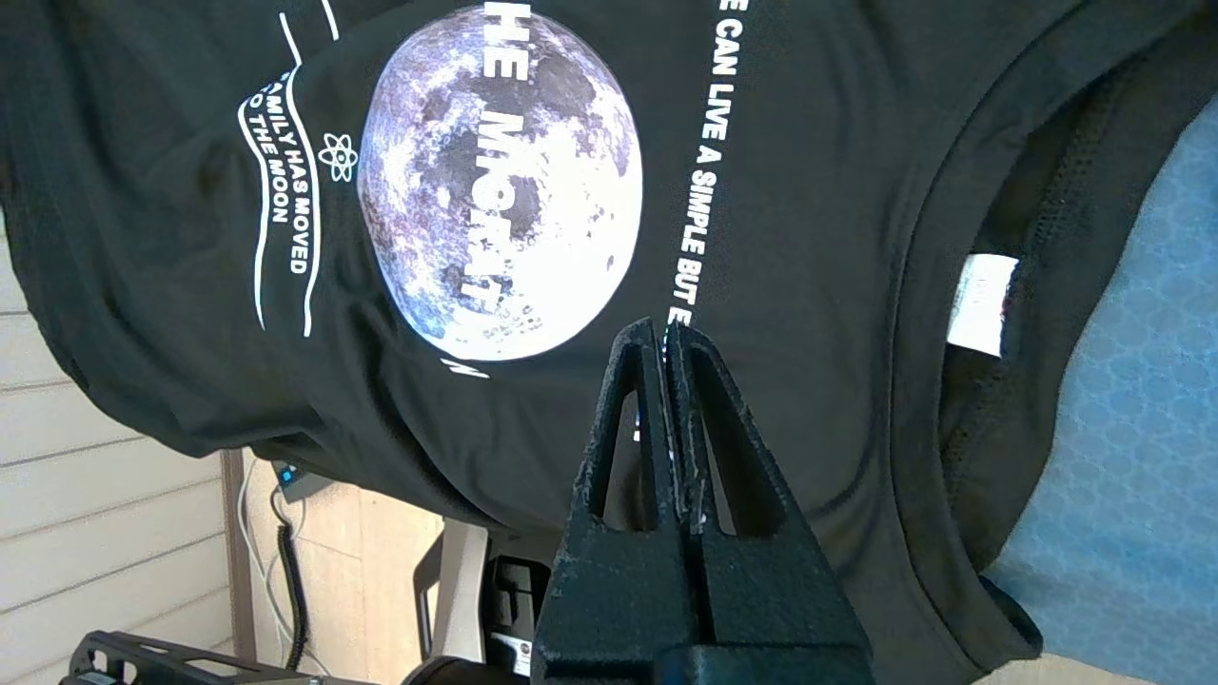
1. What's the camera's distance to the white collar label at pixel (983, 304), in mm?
171 millimetres
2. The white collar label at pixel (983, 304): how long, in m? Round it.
0.03 metres
